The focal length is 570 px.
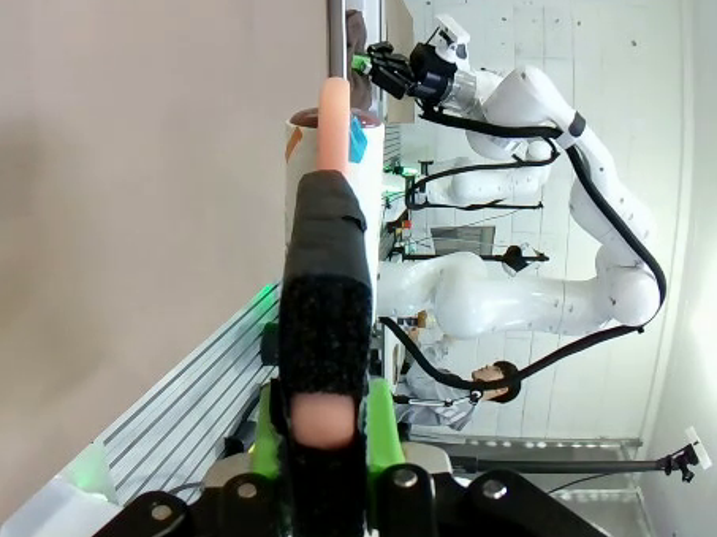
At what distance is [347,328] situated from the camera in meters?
0.107

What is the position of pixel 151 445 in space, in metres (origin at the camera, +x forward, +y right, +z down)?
(0.608, -0.238, 0.205)

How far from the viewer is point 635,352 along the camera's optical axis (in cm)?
430.4

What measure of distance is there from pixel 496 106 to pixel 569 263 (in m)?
3.592

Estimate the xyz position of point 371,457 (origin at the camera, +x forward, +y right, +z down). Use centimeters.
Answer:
(11.7, 0.3, 4.0)

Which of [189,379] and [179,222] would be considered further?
[189,379]

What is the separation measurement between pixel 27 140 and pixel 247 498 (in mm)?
220

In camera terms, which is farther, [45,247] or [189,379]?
[189,379]

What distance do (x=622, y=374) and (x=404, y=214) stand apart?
2905mm

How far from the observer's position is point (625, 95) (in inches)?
154.78

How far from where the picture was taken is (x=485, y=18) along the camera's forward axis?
4019mm

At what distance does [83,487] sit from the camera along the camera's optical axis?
46.4cm

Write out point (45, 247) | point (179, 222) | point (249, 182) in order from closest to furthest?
1. point (45, 247)
2. point (179, 222)
3. point (249, 182)

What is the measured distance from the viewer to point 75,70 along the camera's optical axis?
26.6 centimetres

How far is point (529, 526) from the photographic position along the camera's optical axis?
0.298 feet

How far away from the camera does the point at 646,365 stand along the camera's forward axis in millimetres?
4294

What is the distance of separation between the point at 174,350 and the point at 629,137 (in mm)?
4356
